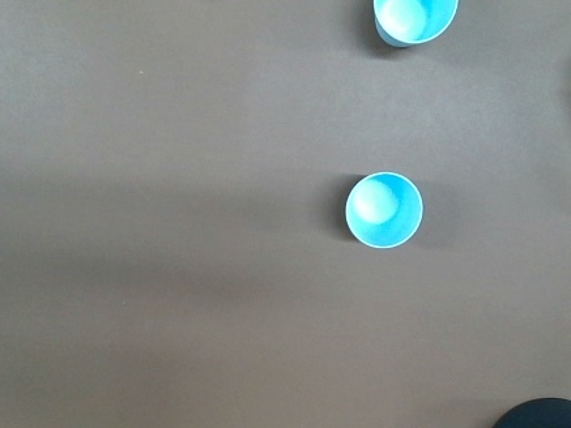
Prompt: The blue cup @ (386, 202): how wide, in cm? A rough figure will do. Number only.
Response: 8

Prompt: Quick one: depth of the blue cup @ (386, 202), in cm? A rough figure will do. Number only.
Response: 56

